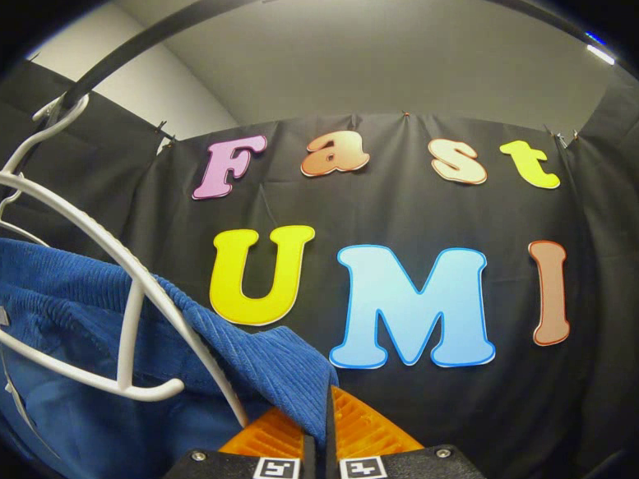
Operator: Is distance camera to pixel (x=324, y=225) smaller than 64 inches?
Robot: yep
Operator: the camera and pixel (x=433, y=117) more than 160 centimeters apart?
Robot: nope
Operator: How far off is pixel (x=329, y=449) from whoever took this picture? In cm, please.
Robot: 6.6 centimeters
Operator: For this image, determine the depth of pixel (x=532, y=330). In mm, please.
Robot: 402 millimeters
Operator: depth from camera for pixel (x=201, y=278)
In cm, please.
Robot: 67.4 centimeters
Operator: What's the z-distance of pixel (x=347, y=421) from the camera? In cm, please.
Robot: 8.8 centimeters
